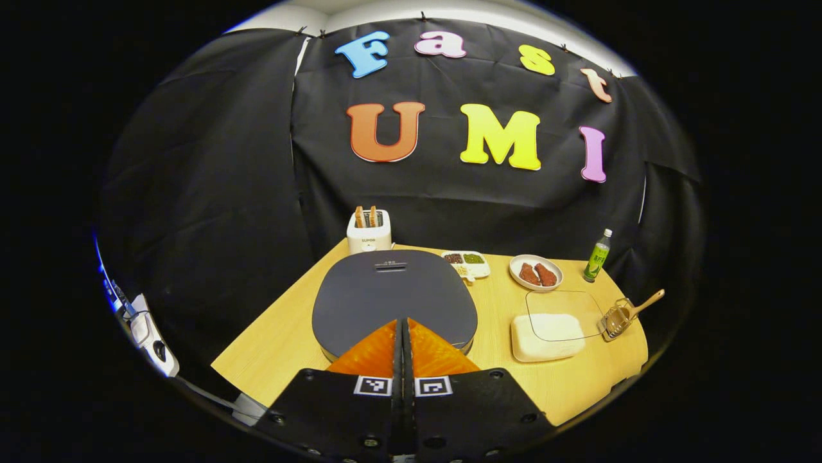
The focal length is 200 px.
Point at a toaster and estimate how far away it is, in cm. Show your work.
Pixel: (368, 233)
Edge pixels: (346, 231), (390, 226)
Apparent size = √((390 − 346)² + (231 − 226)²) = 44 px
Actual size ≈ 12.4 cm
Distance = focal length × actual size / apparent size = 200 × 12.4 / 44 = 56.4 cm
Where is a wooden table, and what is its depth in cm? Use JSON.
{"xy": [282, 337], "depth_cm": 33.0}
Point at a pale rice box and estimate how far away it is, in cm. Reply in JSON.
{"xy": [546, 334], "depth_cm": 29.7}
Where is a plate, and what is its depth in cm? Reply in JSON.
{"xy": [536, 273], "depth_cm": 59.2}
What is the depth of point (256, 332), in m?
0.321
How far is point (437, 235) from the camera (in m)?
0.869
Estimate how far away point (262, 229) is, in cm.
69.0
